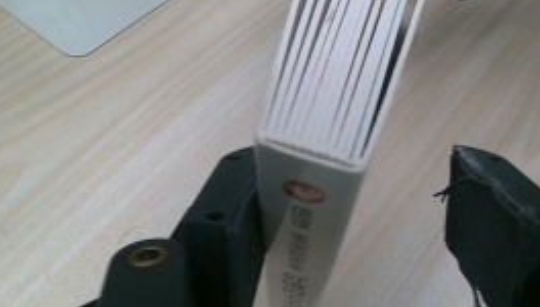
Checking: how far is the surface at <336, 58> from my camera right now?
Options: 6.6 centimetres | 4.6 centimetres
6.6 centimetres
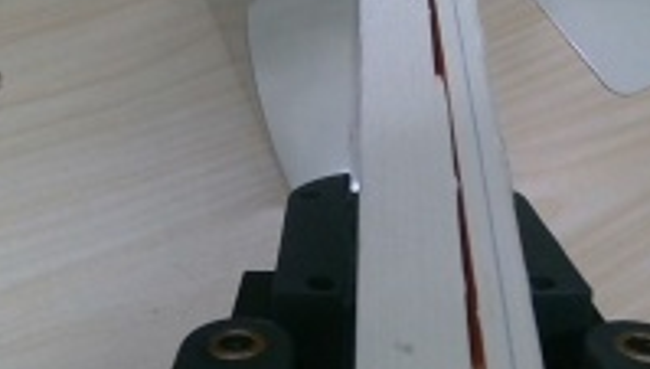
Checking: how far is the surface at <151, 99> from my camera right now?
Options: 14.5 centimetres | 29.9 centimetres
29.9 centimetres
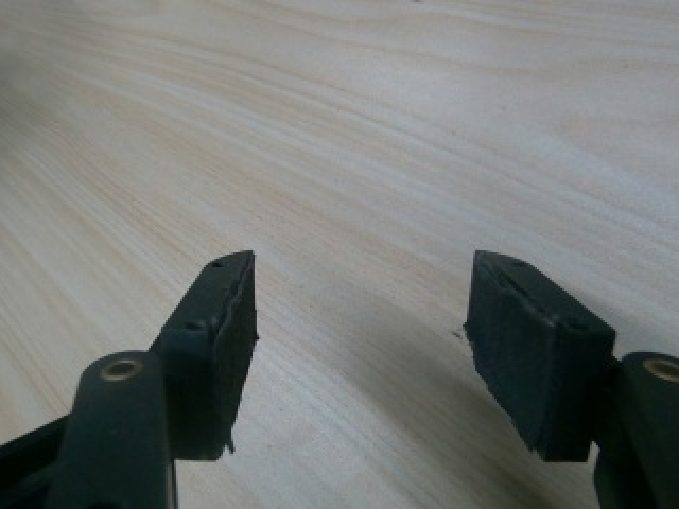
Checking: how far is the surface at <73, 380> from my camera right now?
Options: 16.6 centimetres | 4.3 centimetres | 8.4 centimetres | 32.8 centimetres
16.6 centimetres
